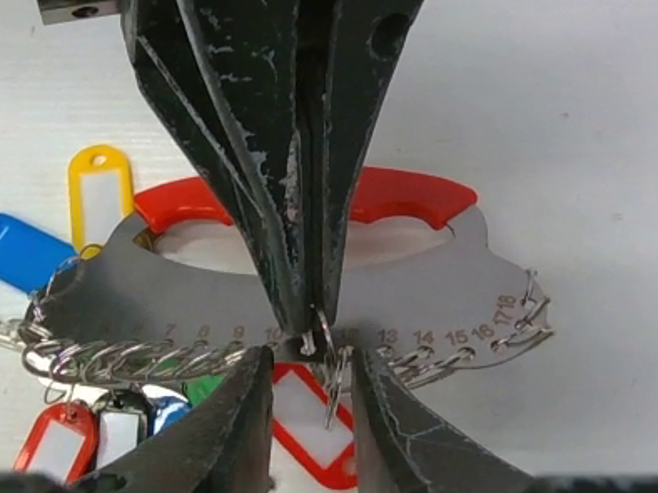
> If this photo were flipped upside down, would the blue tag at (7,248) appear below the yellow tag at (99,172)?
no
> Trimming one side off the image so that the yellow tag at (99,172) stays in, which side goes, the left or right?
right
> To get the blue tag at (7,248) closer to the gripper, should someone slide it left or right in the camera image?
right
